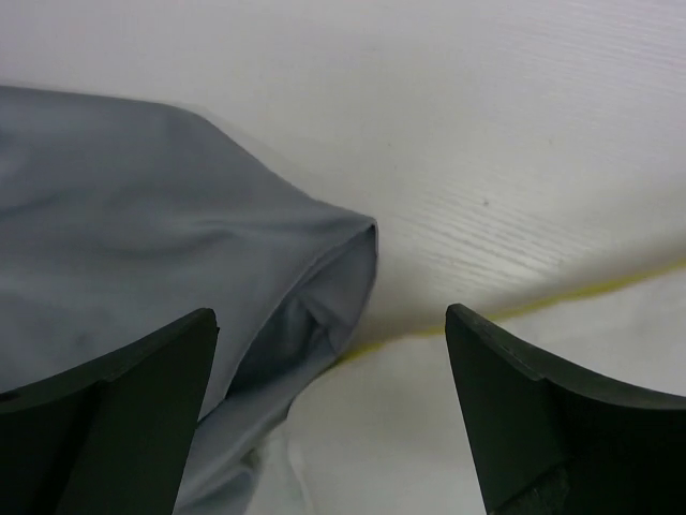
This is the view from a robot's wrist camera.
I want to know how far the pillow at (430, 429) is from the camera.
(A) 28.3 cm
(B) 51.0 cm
(A)
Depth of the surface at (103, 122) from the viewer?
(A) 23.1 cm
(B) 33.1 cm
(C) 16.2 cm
(B)
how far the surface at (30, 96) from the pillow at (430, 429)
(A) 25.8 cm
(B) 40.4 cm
(B)
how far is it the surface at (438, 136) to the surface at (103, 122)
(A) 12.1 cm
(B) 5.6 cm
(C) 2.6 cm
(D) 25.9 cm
(D)
